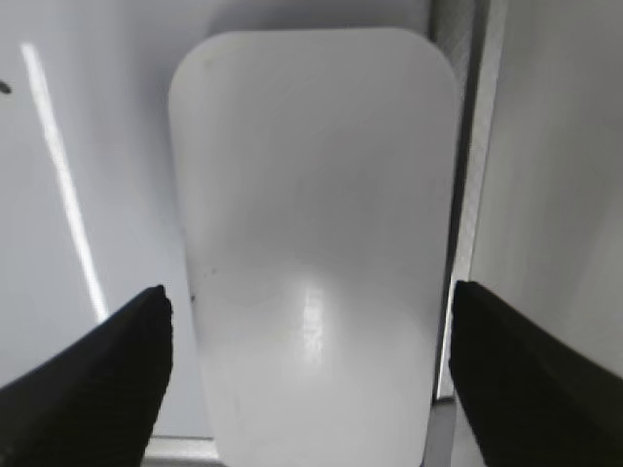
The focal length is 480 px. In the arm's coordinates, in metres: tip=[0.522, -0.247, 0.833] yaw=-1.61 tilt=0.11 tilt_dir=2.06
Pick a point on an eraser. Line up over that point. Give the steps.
Eraser: at (311, 253)
Spot straight below the gripper: (309, 315)
Offset right in the image ≈ 0.000 m
Offset up in the image ≈ 0.020 m
Image right, in the arm's axes = (cos(yaw), sin(yaw)) = (cos(-1.61), sin(-1.61)) = (-0.039, -0.999)
Image up, in the arm's axes = (-sin(yaw), cos(yaw)) = (0.999, -0.039)
Move = offset right × image right + offset up × image up = 0.000 × (-0.039, -0.999) + 0.020 × (0.999, -0.039) = (0.020, -0.001) m
Target = tip + move = (0.522, -0.247) + (0.020, -0.001) = (0.542, -0.248) m
Distance to move = √(0.020² + (-0.001)²) = 0.02002 m
Lined up already (within 0.02 m)? 0.02002 ≥ 0.02, so no
